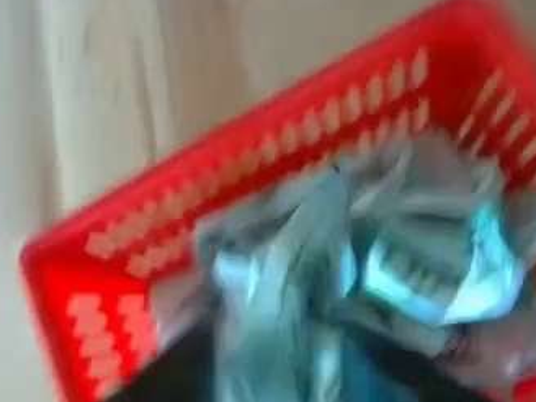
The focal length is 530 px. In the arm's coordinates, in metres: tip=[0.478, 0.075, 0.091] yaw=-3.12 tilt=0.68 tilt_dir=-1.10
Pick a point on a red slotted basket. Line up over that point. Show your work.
Red slotted basket: pixel (451, 77)
Spot straight below the gripper: (314, 357)
Error right in the image ≈ 0.040 m
Error up in the image ≈ 0.073 m
Image right, in the arm's axes = (cos(yaw), sin(yaw)) = (cos(-3.12), sin(-3.12)) = (-1.000, -0.022)
Image up, in the arm's axes = (-sin(yaw), cos(yaw)) = (0.022, -1.000)
Move = error right × image right + error up × image up = 0.040 × (-1.000, -0.022) + 0.073 × (0.022, -1.000) = (-0.038, -0.074) m
Target = tip + move = (0.478, 0.075) + (-0.038, -0.074) = (0.440, 0.001) m
Distance to move = √((-0.038)² + (-0.074)²) = 0.083 m
Already lined up (within 0.02 m)? 0.083 ≥ 0.02, so no
